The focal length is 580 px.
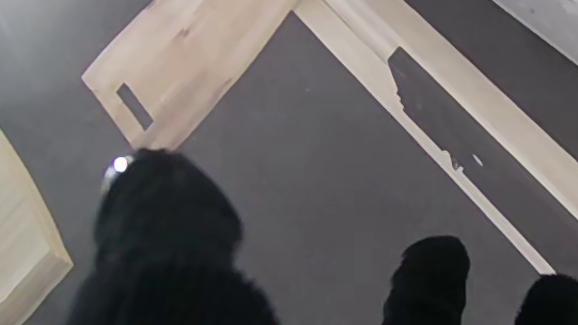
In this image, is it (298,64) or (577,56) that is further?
(298,64)

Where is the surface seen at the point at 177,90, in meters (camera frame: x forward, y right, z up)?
(0.724, -0.117, 0.079)

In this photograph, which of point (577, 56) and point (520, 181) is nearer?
point (577, 56)

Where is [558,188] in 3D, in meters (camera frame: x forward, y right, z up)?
(0.471, 0.232, -0.021)

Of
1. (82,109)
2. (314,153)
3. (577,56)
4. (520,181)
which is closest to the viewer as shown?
(577,56)

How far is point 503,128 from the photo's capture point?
50.5 centimetres

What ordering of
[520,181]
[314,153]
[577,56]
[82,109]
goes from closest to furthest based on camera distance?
[577,56]
[520,181]
[314,153]
[82,109]

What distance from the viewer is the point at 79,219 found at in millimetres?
702

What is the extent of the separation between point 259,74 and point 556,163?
33.8 centimetres

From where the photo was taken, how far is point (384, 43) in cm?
60.8

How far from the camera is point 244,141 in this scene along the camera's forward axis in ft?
2.128

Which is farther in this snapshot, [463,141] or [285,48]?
[285,48]

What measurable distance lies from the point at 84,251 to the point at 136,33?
10.60 inches

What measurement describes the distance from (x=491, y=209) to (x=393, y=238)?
0.310 ft

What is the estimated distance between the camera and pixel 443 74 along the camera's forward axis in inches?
21.89

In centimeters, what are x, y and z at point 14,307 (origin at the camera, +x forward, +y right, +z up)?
(71.0, -28.4, -15.8)

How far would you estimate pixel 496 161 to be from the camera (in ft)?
1.647

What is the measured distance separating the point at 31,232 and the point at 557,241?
1.829 feet

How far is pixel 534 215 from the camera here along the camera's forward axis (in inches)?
18.77

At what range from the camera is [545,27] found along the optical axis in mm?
408

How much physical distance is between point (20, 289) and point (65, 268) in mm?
51

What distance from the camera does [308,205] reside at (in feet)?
1.924

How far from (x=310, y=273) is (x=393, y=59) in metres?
0.228
